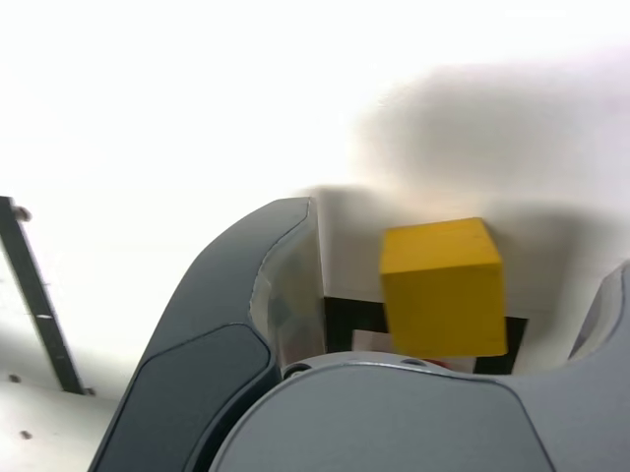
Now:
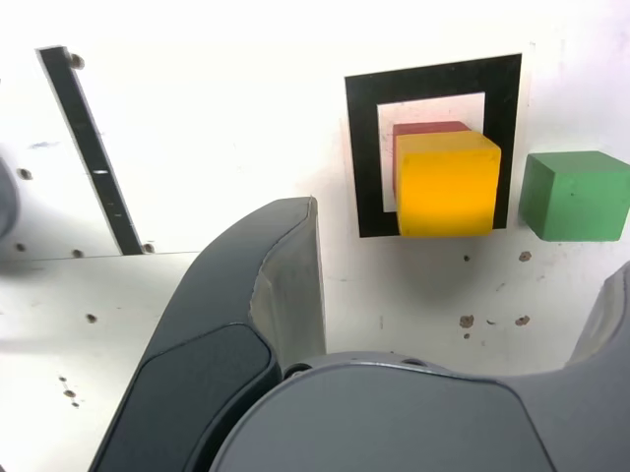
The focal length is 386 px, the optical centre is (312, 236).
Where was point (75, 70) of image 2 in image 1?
[21, 222]
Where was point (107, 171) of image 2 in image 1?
[51, 317]
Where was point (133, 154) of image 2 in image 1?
[80, 310]
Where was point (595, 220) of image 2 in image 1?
out of view
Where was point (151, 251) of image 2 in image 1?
[93, 394]
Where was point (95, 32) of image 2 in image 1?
[46, 194]
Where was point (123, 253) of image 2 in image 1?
[64, 389]
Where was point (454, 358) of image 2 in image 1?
out of view
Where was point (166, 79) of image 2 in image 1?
[120, 252]
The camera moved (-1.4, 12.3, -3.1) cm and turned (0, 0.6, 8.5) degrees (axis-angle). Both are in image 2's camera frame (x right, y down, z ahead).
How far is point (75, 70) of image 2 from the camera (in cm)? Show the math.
Match in image 1: (21, 222)
Lens distortion: small
Without the rotation = (21, 222) rotated by (0, -0.6, -8.5) degrees = (16, 266)
Shift in y = 266 - 70 = 196 px
Pixels from centre = 266 - 236 = 30 px
Depth = (focal length * move down - pixels from centre * move ahead) / shift = (386 * 12.3 - 30 * (-3.1)) / 196 = (4747.8 - (-93)) / 196 = 4840.8 / 196 = 24.7 cm
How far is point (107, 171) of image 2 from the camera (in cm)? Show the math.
Match in image 1: (51, 317)
Lens distortion: small
Without the rotation = (51, 317) rotated by (0, -0.6, -8.5) degrees = (60, 356)
Shift in y = 356 - 171 = 185 px
Pixels from centre = 356 - 236 = 120 px
Depth = (focal length * move down - pixels from centre * move ahead) / shift = (386 * 12.3 - 120 * (-3.1)) / 185 = (4747.8 - (-372)) / 185 = 5119.8 / 185 = 27.7 cm
